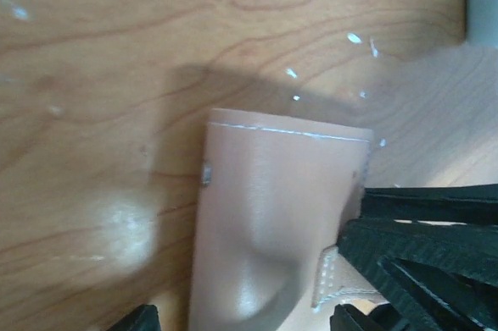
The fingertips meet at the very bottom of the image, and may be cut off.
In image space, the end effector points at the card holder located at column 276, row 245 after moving up.
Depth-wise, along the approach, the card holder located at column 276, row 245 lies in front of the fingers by 0.01 m.
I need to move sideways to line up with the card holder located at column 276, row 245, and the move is 0.01 m right.
